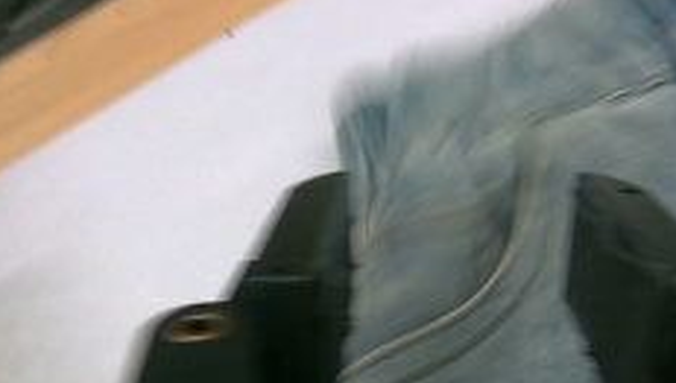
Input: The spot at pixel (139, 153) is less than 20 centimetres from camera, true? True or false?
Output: false
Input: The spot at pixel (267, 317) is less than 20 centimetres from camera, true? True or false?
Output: true
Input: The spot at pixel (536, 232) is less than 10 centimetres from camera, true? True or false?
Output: false
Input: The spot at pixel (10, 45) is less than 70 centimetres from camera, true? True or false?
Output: false
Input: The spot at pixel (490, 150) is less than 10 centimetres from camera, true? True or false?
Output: false
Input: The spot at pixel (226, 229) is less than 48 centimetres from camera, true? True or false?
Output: true
